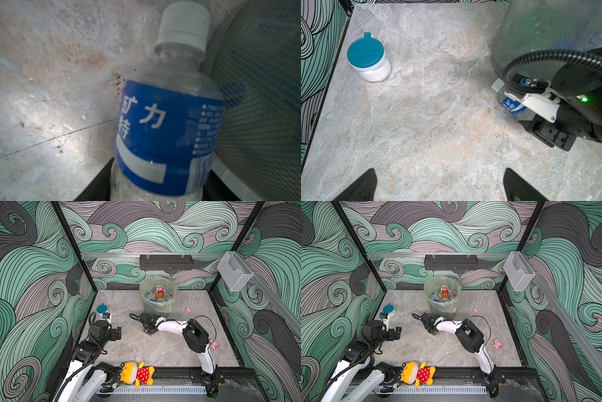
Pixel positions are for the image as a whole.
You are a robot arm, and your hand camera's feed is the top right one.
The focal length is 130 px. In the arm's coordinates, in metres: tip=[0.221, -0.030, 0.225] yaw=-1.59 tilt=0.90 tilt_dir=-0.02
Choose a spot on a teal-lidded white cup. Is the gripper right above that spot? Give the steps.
Teal-lidded white cup: at (368, 60)
Going straight down, the gripper lands at: (438, 166)
Error right in the picture ≈ -0.164 m
Error up in the picture ≈ 0.212 m
Picture right, in the arm's axes = (cos(yaw), sin(yaw)) = (cos(-1.59), sin(-1.59)) = (-0.019, -1.000)
Picture up, in the arm's axes = (-sin(yaw), cos(yaw)) = (1.000, -0.019)
Move = error right · picture right + error up · picture up = -0.164 · (-0.019, -1.000) + 0.212 · (1.000, -0.019) = (0.215, 0.160) m
Target = tip + move = (0.221, -0.030) + (0.215, 0.160) = (0.436, 0.130) m
Length of the move = √(0.215² + 0.160²) = 0.268 m
Lined up (within 0.02 m)? 0.268 ≥ 0.02, so no
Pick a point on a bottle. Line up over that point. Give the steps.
Bottle: at (510, 106)
Going straight down, the gripper lands at: (438, 166)
Error right in the picture ≈ 0.180 m
Error up in the picture ≈ 0.124 m
Picture right, in the arm's axes = (cos(yaw), sin(yaw)) = (cos(-1.59), sin(-1.59)) = (-0.019, -1.000)
Picture up, in the arm's axes = (-sin(yaw), cos(yaw)) = (1.000, -0.019)
Move = error right · picture right + error up · picture up = 0.180 · (-0.019, -1.000) + 0.124 · (1.000, -0.019) = (0.121, -0.182) m
Target = tip + move = (0.221, -0.030) + (0.121, -0.182) = (0.342, -0.212) m
Length of the move = √(0.121² + (-0.182)²) = 0.219 m
Lined up already (within 0.02 m)? 0.219 ≥ 0.02, so no
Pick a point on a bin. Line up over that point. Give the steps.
Bin: at (549, 27)
Going straight down, the gripper lands at: (438, 166)
Error right in the picture ≈ 0.195 m
Error up in the picture ≈ 0.207 m
Picture right, in the arm's axes = (cos(yaw), sin(yaw)) = (cos(-1.59), sin(-1.59)) = (-0.019, -1.000)
Picture up, in the arm's axes = (-sin(yaw), cos(yaw)) = (1.000, -0.019)
Move = error right · picture right + error up · picture up = 0.195 · (-0.019, -1.000) + 0.207 · (1.000, -0.019) = (0.203, -0.199) m
Target = tip + move = (0.221, -0.030) + (0.203, -0.199) = (0.424, -0.229) m
Length of the move = √(0.203² + (-0.199)²) = 0.284 m
Lined up already (within 0.02 m)? 0.284 ≥ 0.02, so no
